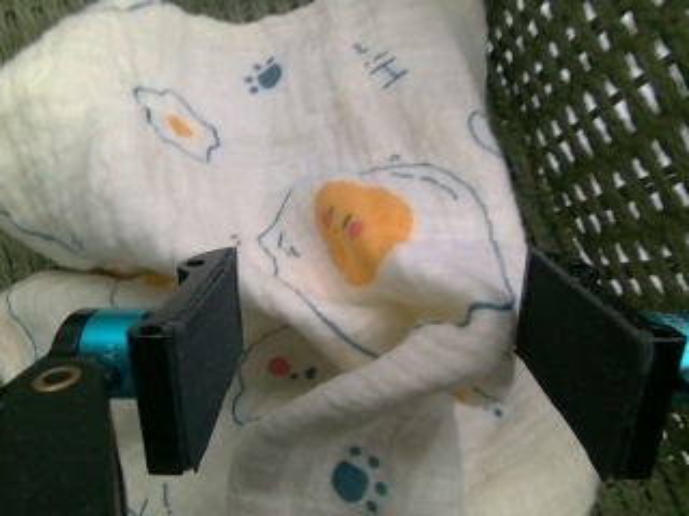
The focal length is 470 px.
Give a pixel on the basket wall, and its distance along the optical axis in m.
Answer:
(634, 130), 0.149 m

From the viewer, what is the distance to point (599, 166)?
168 mm

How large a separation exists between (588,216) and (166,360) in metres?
0.17

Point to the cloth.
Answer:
[235, 130]

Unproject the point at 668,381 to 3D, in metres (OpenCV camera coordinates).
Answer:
(0.047, 0.018, 0.068)

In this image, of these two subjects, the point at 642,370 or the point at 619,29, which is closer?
the point at 642,370

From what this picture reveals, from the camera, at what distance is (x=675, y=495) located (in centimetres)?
18.1

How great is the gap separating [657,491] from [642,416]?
0.498ft

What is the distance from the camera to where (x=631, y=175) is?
156mm

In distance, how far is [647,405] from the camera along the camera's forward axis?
0.224 feet

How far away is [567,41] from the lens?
0.16 metres

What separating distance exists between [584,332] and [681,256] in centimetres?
9.7

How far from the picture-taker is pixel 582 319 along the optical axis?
8.0 centimetres

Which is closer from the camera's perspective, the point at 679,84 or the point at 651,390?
the point at 651,390

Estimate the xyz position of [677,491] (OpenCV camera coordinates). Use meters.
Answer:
(0.128, 0.090, 0.181)

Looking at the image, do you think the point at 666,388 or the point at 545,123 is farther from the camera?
the point at 545,123

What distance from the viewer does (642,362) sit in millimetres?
67

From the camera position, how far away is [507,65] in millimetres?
199
